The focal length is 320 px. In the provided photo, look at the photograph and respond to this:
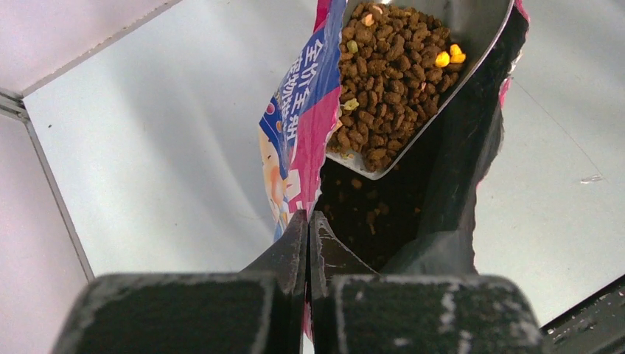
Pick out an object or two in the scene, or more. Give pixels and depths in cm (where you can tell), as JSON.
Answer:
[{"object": "scoop", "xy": [479, 22], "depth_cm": 18.7}, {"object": "bag", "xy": [302, 126]}, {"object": "pet food", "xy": [390, 66]}]

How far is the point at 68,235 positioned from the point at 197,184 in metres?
0.222

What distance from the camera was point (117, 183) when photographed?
19.19 inches

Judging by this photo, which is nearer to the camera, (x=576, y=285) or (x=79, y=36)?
(x=576, y=285)

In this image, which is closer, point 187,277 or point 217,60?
point 187,277

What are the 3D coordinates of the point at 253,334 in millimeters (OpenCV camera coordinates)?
(-6, 16, 32)

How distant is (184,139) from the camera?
1.604 feet

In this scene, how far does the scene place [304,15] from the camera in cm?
50.9

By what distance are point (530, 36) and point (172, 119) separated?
21.82 inches

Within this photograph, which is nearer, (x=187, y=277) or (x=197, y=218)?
(x=187, y=277)

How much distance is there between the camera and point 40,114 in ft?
1.735

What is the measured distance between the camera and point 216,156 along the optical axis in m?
0.477

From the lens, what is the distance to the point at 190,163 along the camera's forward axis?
1.574 feet

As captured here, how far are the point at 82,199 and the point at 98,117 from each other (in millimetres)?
135

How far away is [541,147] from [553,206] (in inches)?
3.17

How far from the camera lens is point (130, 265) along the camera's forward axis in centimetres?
45.8

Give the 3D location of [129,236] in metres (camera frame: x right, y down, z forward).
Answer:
(-0.275, 0.087, 0.467)

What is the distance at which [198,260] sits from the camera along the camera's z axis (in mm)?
449
